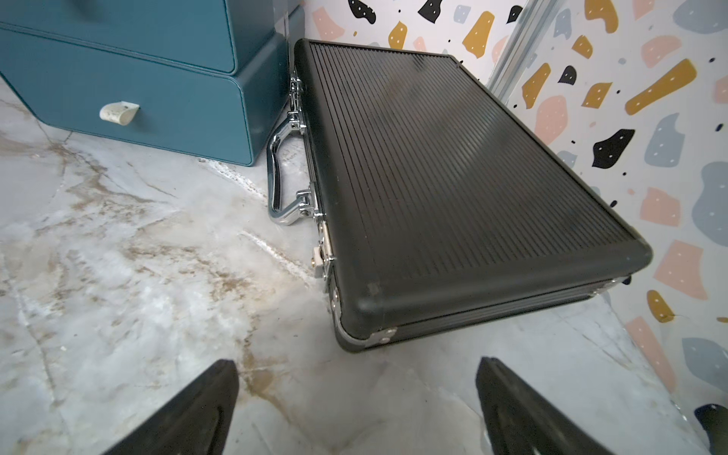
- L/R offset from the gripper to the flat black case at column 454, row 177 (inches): 2.5 right
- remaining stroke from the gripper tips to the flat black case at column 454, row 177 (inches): 4.2
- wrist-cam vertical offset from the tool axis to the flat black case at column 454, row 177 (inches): 1.5 up
